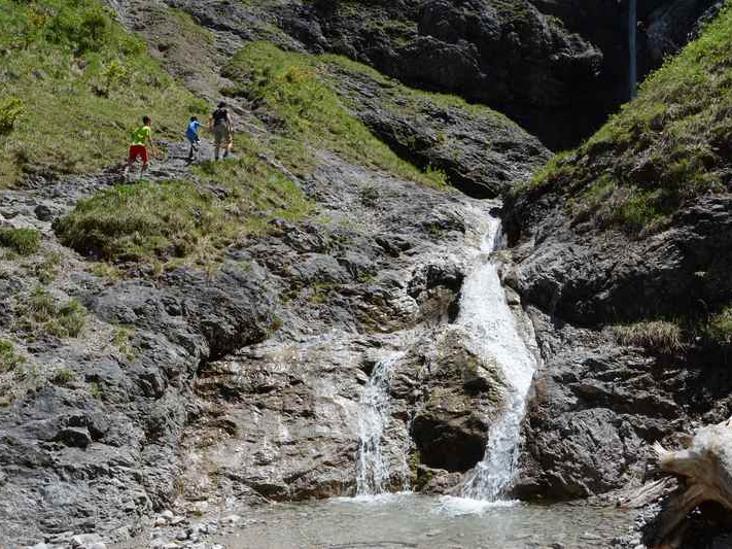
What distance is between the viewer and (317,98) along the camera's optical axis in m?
35.8

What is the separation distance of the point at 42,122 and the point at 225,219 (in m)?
7.70

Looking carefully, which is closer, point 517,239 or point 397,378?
point 397,378

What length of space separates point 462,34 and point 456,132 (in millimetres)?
10266

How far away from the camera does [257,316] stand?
17.4 m

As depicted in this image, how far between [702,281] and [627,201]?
358cm

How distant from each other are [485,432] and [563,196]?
32.3 feet

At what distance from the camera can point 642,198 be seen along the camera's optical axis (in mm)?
17634

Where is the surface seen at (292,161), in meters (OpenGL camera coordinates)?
(-3.22, 4.99, -27.81)

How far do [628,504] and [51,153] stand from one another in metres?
19.1

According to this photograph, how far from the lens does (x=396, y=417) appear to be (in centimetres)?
1544

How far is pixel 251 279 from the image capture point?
18168 mm

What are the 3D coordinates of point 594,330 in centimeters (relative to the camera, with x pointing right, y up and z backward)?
(581, -141, -1627)

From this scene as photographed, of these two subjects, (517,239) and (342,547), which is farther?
(517,239)

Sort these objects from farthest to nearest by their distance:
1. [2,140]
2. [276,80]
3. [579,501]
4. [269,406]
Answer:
[276,80] > [2,140] > [269,406] > [579,501]

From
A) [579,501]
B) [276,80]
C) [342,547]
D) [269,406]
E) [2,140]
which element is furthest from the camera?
[276,80]

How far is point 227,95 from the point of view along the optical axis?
33.6 metres

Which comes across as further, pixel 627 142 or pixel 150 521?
pixel 627 142

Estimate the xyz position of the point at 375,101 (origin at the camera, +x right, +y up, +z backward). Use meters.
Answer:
(0.56, 10.68, -39.12)

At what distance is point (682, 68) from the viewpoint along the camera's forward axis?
69.6 ft

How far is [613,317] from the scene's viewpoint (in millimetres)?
16080

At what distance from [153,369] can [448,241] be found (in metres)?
13.7

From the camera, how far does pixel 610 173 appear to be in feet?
63.7
